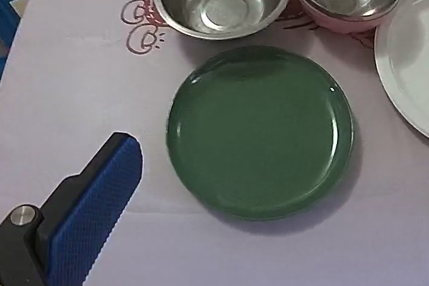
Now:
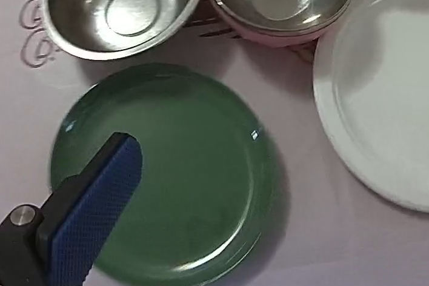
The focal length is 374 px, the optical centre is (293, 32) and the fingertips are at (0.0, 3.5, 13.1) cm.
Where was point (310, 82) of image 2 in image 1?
[372, 60]
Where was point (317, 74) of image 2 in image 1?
[378, 54]
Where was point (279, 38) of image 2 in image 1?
[352, 23]
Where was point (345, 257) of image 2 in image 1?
[408, 190]
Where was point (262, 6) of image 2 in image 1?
[334, 4]
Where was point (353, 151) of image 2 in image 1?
[410, 109]
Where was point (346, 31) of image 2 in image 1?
[395, 23]
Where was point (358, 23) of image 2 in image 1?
[403, 17]
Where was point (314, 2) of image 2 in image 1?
[372, 0]
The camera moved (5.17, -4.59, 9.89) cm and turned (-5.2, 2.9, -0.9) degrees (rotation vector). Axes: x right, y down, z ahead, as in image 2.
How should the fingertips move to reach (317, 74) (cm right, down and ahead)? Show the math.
Match in image 1: (378, 54)
Lens distortion: small
With the camera's turn undone = (378, 54) rotated by (5.2, -2.9, 0.9) degrees = (358, 21)
Shift in y = 21 − 74 = -53 px
Pixels from centre = 21 − 32 = -11 px
Depth = (focal length × move down − pixels from centre × move ahead) ÷ shift = (374 × (-4.59) − (-11) × 9.89) ÷ (-53) = (-1716.66 − (-108.79)) ÷ (-53) = -1607.87 ÷ (-53) = 30.3 cm
Right of the camera = (x − centre x) × depth ÷ focal length = (317 − 293) × 30.3 ÷ 374 = 1.9 cm
Down from the camera = (y − centre y) × depth ÷ focal length = (74 − 32) × 30.3 ÷ 374 = 3.4 cm
From the fingertips = (right, down, depth) − fingertips = (1.9, 3.4, 30.3) − (0.0, 3.5, 13.1) = (1.9, -0.1, 17.2) cm
Would closing now pinch that exact spot? no
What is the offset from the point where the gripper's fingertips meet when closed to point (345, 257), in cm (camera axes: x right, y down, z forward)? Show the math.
Match in image 1: (408, 190)
Lens distortion: too large to triangulate
Depth ≈ 24.4 cm
Right of the camera ≈ 3.9 cm
Down from the camera ≈ 17.0 cm
From the fingertips = (right, down, depth) − fingertips = (3.9, 17.0, 24.4) − (0.0, 3.5, 13.1) = (3.9, 13.5, 11.3) cm
Would closing now pinch that exact spot? no
